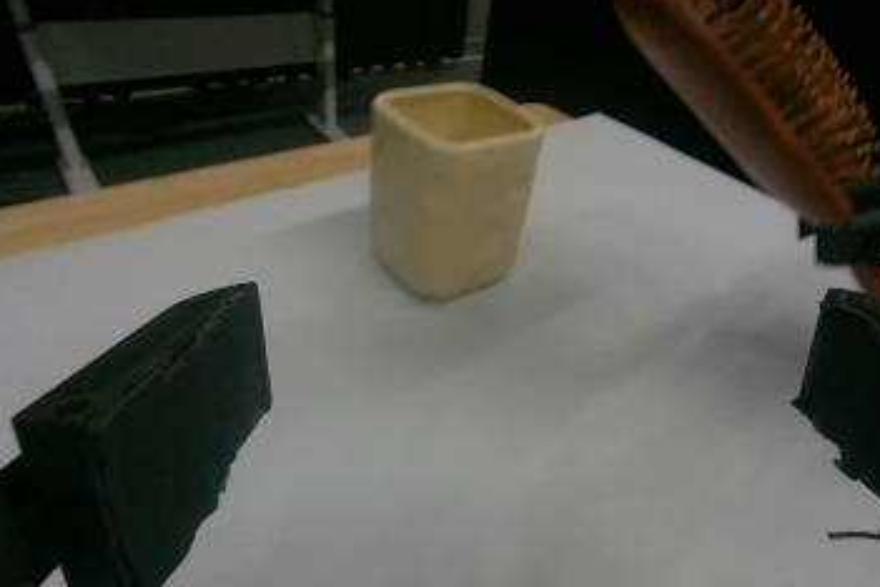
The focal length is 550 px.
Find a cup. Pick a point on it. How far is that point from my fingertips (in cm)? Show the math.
Where the fingertips would meet: pixel (530, 322), depth ~ 11.4 cm
Cup: pixel (455, 184), depth ~ 29.5 cm
Ahead = object depth - fingertip depth = 29.5 - 11.4 = 18.1 cm
Right of the fingertips ~ -2.5 cm
Down from the fingertips ~ -6.3 cm
Distance = sqrt(ahead**2 + right**2 + down**2) = sqrt(18.1**2 + (-2.5)**2 + (-6.3)**2) = 19.3 cm
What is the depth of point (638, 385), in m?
0.324
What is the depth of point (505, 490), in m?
0.259
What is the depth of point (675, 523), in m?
0.258
